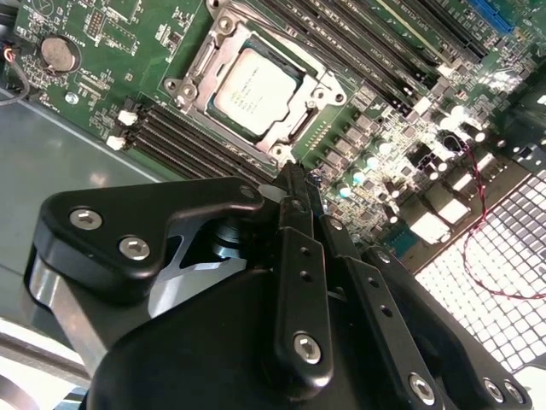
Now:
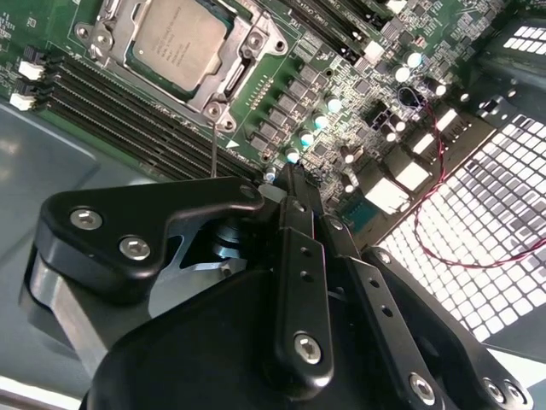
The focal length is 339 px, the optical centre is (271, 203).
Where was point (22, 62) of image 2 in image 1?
[122, 111]
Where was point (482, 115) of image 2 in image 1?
[518, 160]
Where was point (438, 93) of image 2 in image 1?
[477, 139]
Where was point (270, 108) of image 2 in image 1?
[326, 148]
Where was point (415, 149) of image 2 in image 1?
[455, 187]
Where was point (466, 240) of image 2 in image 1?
[507, 272]
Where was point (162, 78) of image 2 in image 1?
[235, 122]
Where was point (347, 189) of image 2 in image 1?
[392, 220]
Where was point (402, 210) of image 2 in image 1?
[443, 241]
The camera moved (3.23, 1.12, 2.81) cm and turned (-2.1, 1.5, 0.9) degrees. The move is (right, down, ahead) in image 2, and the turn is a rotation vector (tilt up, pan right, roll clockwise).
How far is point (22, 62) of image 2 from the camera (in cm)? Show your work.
Same point in image 1: (122, 111)
Lens distortion: small
With the camera's turn undone = (122, 111) rotated by (2.1, -1.5, -0.9) degrees = (108, 99)
Shift in x = 108 - 22 = 86 px
Pixels from centre = 108 - 271 = -163 px
Depth = (focal length * move right - pixels from centre * move ahead) / shift = (339 * 3.23 - (-163) * 2.81) / 86 = (1094.97 - (-458.03)) / 86 = 1553 / 86 = 18.1 cm
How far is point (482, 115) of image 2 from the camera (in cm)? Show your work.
Same point in image 1: (518, 160)
Lens distortion: small
With the camera's turn undone = (518, 160) rotated by (2.1, -1.5, -0.9) degrees = (505, 144)
Shift in y = 144 - 115 = 29 px
Pixels from centre = 144 - 203 = -59 px
Depth = (focal length * move down - pixels from centre * move ahead) / shift = (339 * 1.12 - (-59) * 2.81) / 29 = (379.68 - (-165.79)) / 29 = 545.47 / 29 = 18.8 cm
